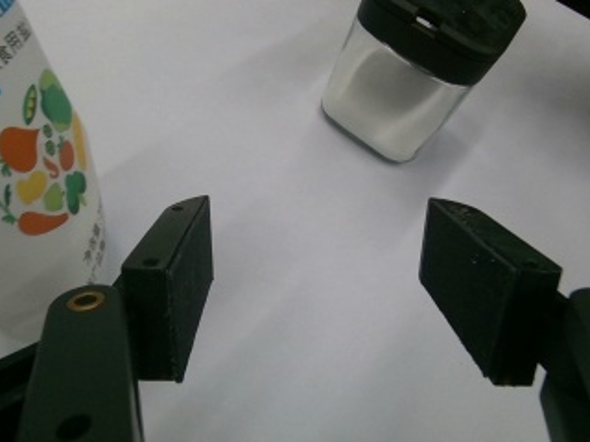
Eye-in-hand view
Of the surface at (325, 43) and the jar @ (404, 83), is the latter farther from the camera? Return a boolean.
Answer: False
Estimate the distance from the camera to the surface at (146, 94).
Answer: Around 9.1 in
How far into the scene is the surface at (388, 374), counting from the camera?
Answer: Around 7.1 in
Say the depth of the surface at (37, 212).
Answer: Around 4.6 in
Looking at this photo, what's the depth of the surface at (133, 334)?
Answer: Around 2.8 in
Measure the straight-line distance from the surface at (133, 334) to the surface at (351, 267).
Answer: Around 5.7 in
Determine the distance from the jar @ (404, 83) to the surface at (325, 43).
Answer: Around 4.6 in
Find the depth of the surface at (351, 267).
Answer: Around 8.1 in
